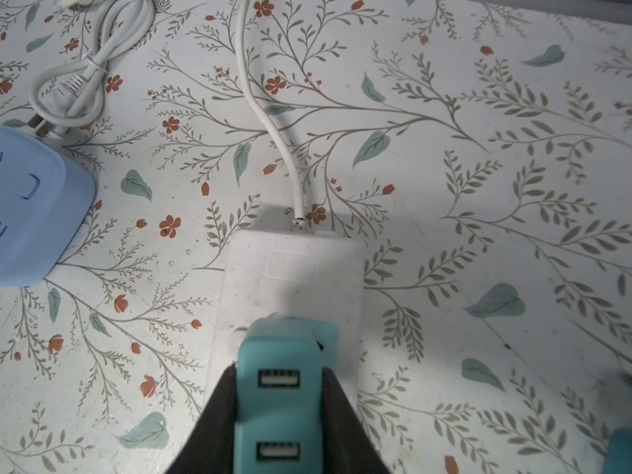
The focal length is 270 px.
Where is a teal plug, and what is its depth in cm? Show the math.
Location: (278, 394)
Edges: (236, 394), (322, 398)
Size in pixels = sqrt((322 - 236)**2 + (398 - 394)**2) = 86 px
Physical size ~ 2.5 cm
Distance = focal length * physical size / size in pixels = 270 * 2.5 / 86 = 7.8 cm
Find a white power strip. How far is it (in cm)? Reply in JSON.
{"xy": [292, 267], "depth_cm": 14.8}
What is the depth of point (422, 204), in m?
0.176
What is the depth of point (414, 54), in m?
0.202
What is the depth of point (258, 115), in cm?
19.1
